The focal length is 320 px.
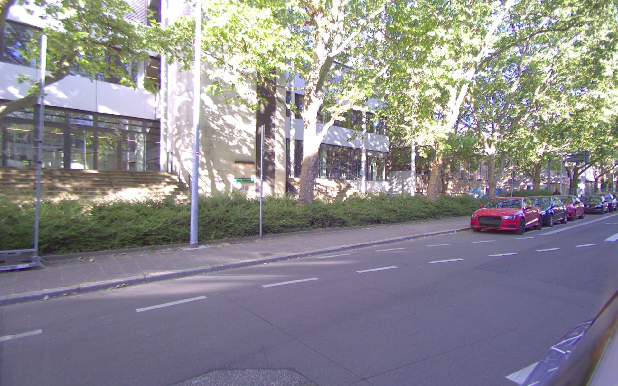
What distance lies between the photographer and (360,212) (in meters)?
12.8

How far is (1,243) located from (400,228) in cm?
1140

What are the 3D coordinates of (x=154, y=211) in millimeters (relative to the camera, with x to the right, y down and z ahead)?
(-4018, 562, 8509)

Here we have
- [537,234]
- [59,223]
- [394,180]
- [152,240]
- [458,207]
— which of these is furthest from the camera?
[394,180]

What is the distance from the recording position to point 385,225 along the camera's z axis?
43.0 feet

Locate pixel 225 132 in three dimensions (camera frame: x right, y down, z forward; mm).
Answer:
(-4305, -2978, 17324)

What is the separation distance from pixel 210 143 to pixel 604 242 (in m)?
16.2

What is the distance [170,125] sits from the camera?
1717 cm

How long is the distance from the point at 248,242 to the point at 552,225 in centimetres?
1479

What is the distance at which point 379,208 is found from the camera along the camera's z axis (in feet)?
44.8

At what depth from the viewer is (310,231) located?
34.9 feet

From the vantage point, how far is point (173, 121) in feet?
55.3

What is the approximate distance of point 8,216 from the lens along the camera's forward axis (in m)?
6.53

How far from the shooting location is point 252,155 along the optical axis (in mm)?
18438

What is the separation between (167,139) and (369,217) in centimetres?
1179

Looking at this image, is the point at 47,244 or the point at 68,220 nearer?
the point at 47,244

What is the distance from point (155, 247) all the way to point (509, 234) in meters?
11.8

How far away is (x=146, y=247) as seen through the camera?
24.4 ft

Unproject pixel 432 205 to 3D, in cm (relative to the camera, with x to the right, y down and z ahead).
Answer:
(634, 76, 1592)

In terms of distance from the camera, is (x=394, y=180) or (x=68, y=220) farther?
(x=394, y=180)

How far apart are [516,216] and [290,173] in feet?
42.8

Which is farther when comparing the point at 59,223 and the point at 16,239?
the point at 59,223

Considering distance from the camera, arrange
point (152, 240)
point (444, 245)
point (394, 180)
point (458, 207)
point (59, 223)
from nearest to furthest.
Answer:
point (59, 223), point (152, 240), point (444, 245), point (458, 207), point (394, 180)
